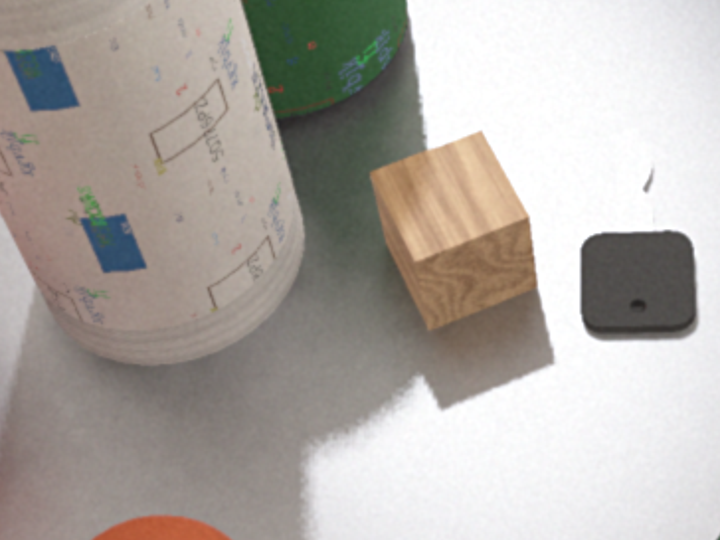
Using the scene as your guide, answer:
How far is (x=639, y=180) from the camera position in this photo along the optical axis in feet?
1.48

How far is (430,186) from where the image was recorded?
16.80 inches

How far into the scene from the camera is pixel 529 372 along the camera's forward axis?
0.43m

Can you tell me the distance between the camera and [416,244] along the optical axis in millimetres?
418

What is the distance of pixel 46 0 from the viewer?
344 mm

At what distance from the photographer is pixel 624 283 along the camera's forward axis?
1.425 feet

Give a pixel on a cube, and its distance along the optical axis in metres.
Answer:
(455, 228), 0.419 metres

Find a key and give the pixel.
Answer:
[635, 260]

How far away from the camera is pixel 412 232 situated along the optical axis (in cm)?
42.0
